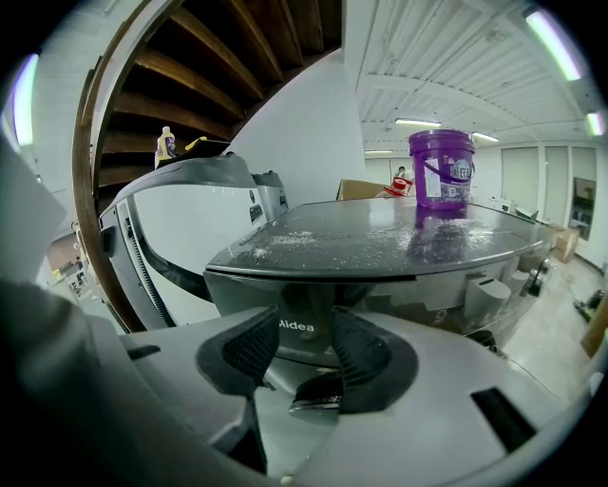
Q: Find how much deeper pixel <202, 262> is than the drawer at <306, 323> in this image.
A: Roughly 218 mm
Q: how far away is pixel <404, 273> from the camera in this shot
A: Roughly 90 mm
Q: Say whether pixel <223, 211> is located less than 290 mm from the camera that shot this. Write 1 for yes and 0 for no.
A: 0
